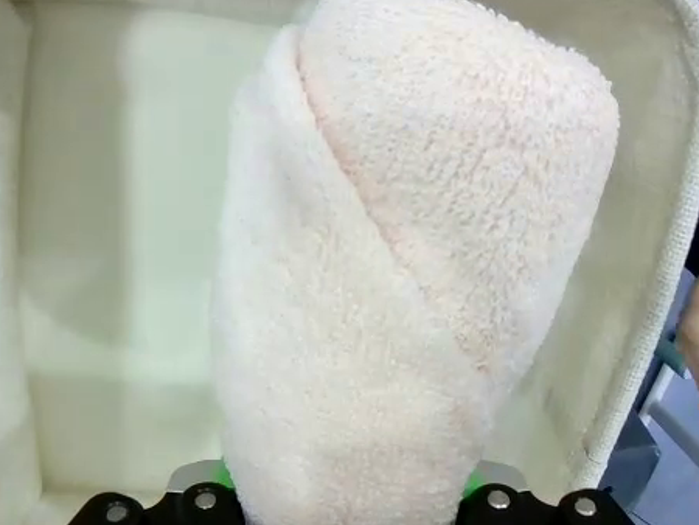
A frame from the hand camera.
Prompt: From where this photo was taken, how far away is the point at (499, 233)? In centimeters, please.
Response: Around 8.0 centimeters.

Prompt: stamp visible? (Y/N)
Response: N.

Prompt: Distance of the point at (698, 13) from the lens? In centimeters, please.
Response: Around 11.1 centimeters.

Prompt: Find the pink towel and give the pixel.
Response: (399, 295)

